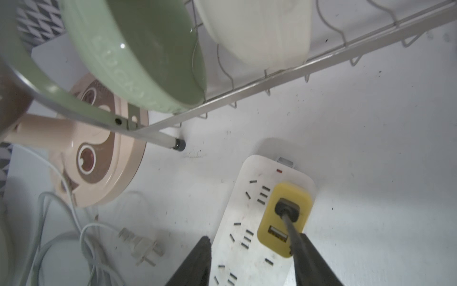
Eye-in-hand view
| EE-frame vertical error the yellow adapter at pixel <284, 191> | up: 4 millimeters |
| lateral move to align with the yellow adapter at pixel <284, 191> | right: 35 millimeters |
